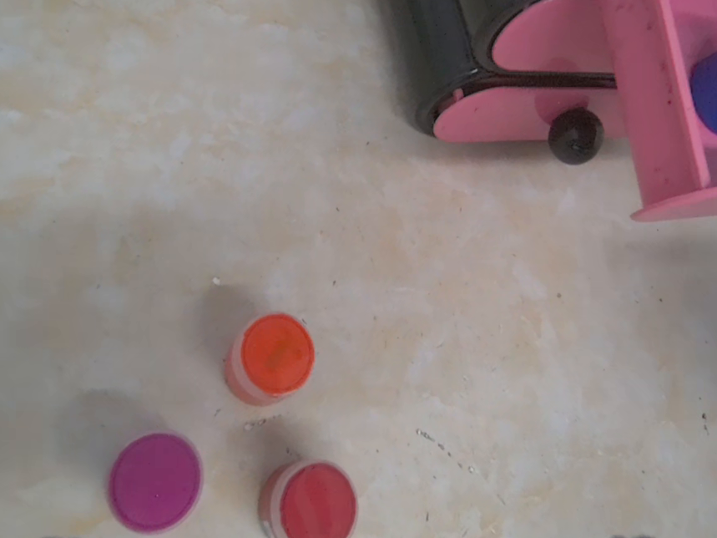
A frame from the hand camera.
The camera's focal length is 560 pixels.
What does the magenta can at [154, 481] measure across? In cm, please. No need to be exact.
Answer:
About 3 cm.
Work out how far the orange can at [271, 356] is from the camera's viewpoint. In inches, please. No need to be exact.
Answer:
Around 9 in.
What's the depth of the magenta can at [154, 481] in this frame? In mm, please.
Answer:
About 195 mm from the camera.
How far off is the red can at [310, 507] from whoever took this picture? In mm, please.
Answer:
I'd say 209 mm.
